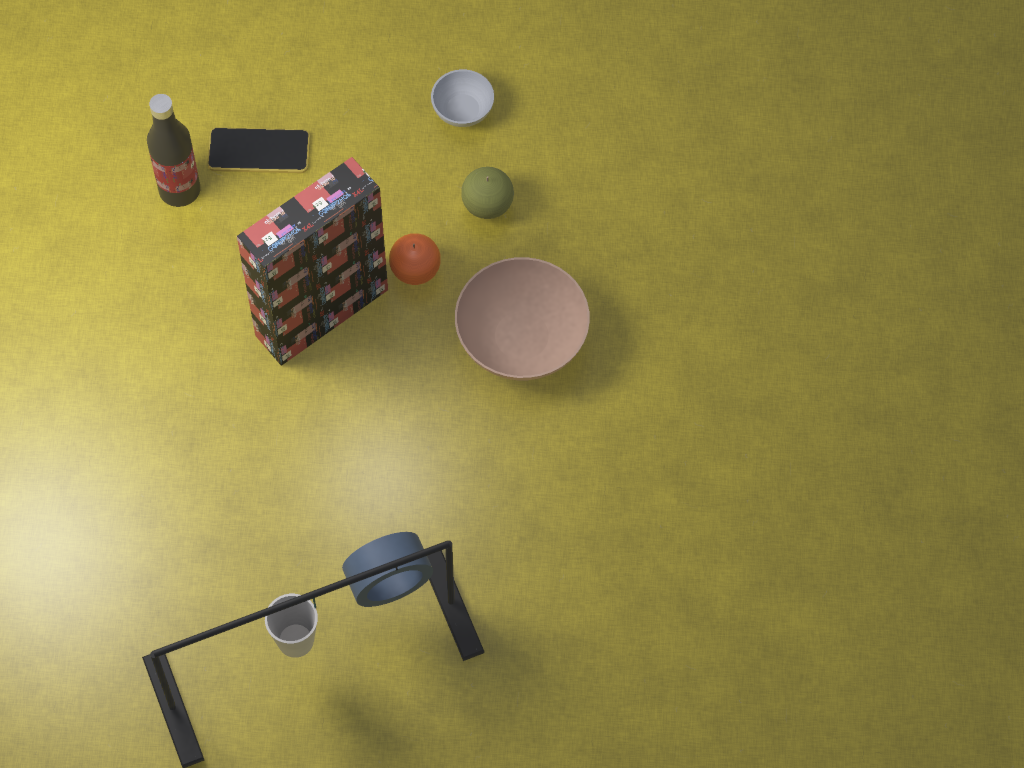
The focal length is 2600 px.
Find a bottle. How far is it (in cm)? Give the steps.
Position in the image: (172, 155)
Opposite edges: (150, 154), (191, 145)
Size in pixels = √((191 - 150)² + (154 - 145)²) = 42 px
True size ≈ 5.7 cm
Depth = focal length × true size / size in pixels = 2600 × 5.7 / 42 = 352.9 cm
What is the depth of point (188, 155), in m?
3.591
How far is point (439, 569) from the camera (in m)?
3.446
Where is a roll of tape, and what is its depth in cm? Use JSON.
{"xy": [391, 579], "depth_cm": 334.0}
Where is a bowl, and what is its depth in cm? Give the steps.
Position in the image: (462, 97)
Opposite edges: (431, 98), (493, 98)
Size in pixels = 493 - 431 = 62 px
True size ≈ 8.9 cm
Depth = focal length × true size / size in pixels = 2600 × 8.9 / 62 = 373.2 cm
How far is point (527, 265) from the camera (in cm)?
360.0
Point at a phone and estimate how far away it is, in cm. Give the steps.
Position in the image: (258, 150)
Opposite edges: (209, 149), (308, 151)
Size in pixels = √((308 - 209)² + (151 - 149)²) = 99 px
True size ≈ 14.2 cm
Depth = focal length × true size / size in pixels = 2600 × 14.2 / 99 = 372.9 cm
